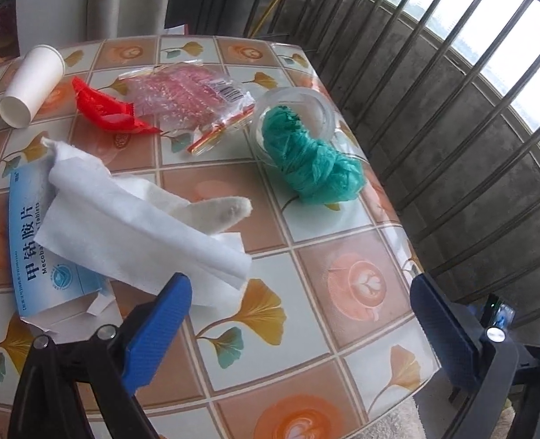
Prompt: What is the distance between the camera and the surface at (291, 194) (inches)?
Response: 9.9 in

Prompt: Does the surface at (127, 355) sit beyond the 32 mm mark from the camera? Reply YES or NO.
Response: YES

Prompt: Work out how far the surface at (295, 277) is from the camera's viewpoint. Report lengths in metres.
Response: 0.210 m

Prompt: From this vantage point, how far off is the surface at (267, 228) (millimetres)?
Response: 227 mm

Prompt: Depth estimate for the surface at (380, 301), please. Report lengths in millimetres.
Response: 215 mm

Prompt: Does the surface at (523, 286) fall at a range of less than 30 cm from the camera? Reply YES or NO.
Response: NO

